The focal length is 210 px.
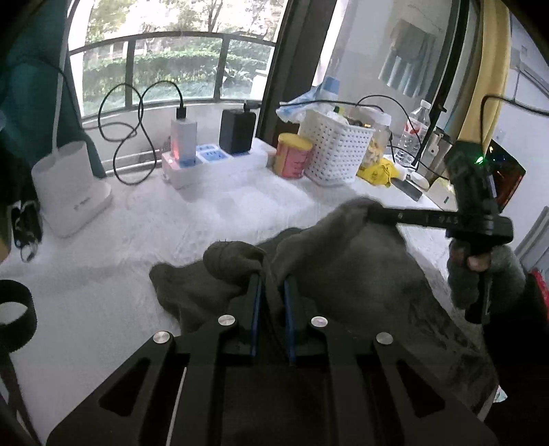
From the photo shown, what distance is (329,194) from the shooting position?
1.024ft

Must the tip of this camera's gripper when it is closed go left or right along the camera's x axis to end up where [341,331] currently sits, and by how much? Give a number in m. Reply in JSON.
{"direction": "right", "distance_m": 0.027}

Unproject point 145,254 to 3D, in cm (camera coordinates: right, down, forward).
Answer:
(-11.8, 2.4, 17.0)

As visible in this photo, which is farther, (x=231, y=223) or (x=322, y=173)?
(x=322, y=173)

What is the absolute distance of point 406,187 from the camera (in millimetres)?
395

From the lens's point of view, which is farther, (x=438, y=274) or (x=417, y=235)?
(x=417, y=235)

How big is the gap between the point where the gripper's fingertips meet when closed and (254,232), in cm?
9.8

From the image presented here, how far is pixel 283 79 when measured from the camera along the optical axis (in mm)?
319

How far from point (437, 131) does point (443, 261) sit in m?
0.36

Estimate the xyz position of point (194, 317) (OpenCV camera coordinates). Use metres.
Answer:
(-0.052, 0.060, 0.125)

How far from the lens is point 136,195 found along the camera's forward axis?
222 millimetres

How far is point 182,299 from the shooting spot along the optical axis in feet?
0.46

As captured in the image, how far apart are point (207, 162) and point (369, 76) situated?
1930 mm

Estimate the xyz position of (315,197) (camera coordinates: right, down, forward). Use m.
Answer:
(0.062, -0.045, 0.299)

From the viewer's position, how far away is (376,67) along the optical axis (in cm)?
130.4

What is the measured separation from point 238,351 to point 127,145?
1.50m

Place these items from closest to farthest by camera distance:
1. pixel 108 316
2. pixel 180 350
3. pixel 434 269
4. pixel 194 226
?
pixel 180 350 → pixel 108 316 → pixel 194 226 → pixel 434 269

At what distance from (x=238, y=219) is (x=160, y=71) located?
73.64 inches

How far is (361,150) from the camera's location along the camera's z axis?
307mm

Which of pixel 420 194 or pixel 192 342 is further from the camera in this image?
pixel 420 194

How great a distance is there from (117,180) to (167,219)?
0.12 meters

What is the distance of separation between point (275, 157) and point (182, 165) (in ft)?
0.48

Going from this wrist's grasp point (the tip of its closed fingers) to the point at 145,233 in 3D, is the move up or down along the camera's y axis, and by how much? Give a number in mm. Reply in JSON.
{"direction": "up", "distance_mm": 30}

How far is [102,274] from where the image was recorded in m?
0.14

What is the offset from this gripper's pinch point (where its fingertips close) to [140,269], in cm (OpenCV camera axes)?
(-11.6, 0.2, 2.7)

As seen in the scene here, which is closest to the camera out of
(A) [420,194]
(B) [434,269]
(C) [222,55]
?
(B) [434,269]

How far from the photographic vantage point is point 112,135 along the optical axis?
3.381 feet
